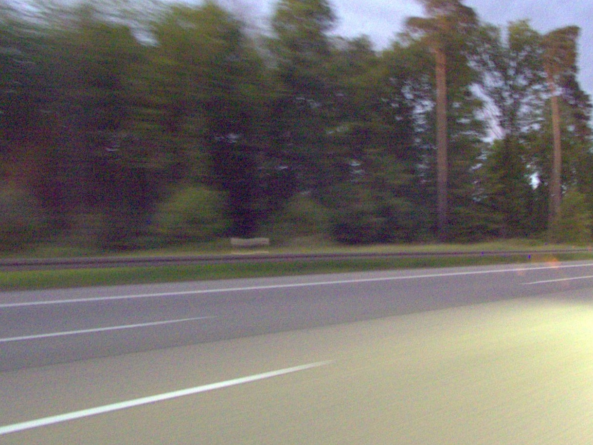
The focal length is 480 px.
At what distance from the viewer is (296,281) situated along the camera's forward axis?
1577cm

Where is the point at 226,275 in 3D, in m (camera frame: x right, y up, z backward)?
(-2.39, -1.77, -17.07)

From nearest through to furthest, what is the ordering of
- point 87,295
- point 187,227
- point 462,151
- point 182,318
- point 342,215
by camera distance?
point 182,318 → point 87,295 → point 187,227 → point 342,215 → point 462,151

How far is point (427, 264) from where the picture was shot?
2393 cm

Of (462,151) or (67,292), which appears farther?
(462,151)

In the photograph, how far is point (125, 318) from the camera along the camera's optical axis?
8.85 metres

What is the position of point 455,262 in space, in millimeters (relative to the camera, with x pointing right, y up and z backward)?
(8628, -2074, -25384)

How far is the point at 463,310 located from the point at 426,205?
4364 cm

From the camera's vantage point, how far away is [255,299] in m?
11.5

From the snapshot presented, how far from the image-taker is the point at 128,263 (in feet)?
49.9

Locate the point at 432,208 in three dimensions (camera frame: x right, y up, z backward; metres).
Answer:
(14.91, 1.52, -51.62)

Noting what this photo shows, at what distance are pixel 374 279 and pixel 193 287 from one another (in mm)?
6136

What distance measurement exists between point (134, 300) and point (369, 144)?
38500 millimetres

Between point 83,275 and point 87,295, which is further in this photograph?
point 83,275

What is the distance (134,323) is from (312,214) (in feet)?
91.0

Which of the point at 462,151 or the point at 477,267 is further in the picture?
the point at 462,151

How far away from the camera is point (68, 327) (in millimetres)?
8040

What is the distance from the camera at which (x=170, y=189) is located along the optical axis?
108 ft

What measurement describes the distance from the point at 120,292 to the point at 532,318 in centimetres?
990

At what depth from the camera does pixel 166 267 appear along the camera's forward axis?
17.1 m

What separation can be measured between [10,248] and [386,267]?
17330 mm

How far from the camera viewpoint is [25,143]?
44.9 m

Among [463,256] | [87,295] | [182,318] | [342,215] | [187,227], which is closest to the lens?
[182,318]
